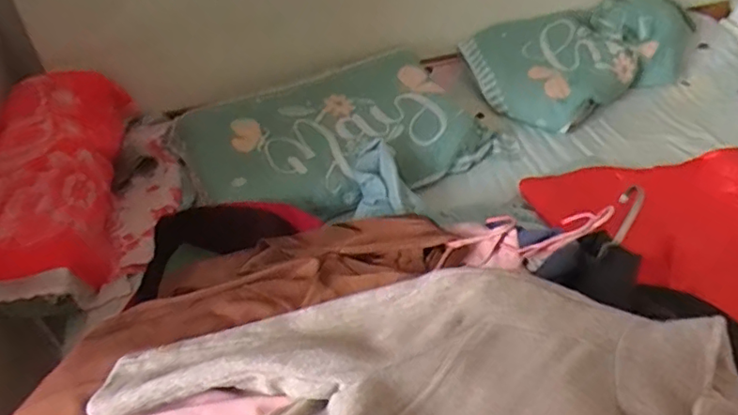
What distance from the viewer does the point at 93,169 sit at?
1.091 metres

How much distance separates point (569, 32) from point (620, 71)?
0.167 meters

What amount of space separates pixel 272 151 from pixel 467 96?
50.3 centimetres

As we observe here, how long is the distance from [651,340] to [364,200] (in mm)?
689

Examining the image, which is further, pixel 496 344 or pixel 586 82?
pixel 586 82

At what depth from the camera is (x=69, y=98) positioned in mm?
1216

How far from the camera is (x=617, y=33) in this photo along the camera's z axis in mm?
1472

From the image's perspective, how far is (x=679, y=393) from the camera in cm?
50.7

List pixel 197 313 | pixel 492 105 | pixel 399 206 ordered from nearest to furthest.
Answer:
1. pixel 197 313
2. pixel 399 206
3. pixel 492 105

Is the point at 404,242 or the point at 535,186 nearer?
the point at 404,242

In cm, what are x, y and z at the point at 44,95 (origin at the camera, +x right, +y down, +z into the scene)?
(-63.3, -21.9, 113.2)

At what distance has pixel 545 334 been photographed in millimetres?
556

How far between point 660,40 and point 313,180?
971 millimetres

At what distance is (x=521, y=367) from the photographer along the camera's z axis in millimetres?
532

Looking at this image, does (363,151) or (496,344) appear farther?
(363,151)

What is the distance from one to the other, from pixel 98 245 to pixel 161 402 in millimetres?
469

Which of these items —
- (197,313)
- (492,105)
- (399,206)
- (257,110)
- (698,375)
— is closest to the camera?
(698,375)

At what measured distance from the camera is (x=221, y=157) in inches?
47.26

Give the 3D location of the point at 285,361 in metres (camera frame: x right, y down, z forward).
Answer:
(-0.083, 0.153, 0.579)

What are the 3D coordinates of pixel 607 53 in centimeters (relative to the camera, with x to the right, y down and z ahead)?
(57.4, -37.0, 138.0)

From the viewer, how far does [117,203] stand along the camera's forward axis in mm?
1187

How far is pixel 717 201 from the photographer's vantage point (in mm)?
1044

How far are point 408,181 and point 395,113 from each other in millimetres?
178
